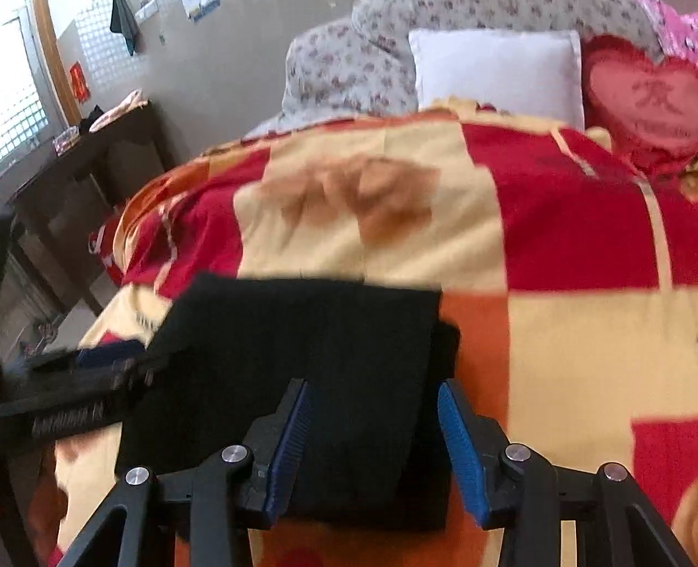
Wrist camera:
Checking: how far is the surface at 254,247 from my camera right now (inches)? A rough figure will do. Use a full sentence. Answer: The scene depth at the surface at 254,247 is 13 in.
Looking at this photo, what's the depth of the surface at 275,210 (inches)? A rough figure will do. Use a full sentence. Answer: The distance between the lens and the surface at 275,210 is 13 in.
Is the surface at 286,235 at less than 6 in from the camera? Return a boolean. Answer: false
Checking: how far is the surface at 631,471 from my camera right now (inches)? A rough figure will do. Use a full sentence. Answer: The surface at 631,471 sits 5 in from the camera.
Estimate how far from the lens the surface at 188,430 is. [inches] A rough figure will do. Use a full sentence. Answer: The surface at 188,430 is at a depth of 7 in.
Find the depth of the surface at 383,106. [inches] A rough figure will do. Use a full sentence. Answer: The surface at 383,106 is at a depth of 30 in.
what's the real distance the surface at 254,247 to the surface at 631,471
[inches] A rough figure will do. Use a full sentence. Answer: Between the surface at 254,247 and the surface at 631,471, the distance is 14 in.
